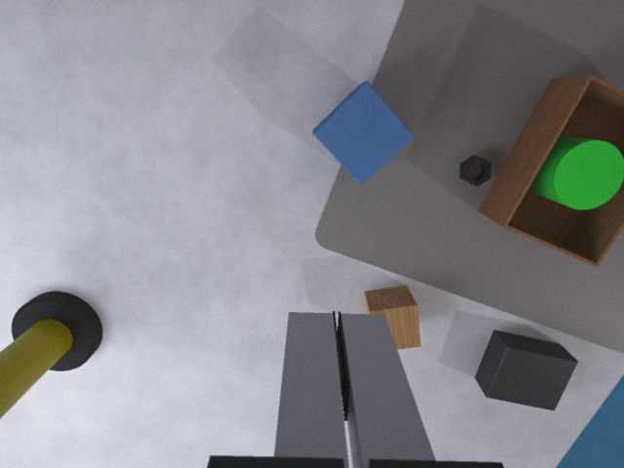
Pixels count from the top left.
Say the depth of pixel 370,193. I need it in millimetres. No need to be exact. 423
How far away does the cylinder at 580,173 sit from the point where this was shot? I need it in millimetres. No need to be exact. 354
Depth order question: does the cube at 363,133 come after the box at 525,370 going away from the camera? nope
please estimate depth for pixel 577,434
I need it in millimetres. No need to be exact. 511
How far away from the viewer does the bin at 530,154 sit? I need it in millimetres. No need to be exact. 373
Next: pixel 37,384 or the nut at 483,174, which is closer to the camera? nut at 483,174
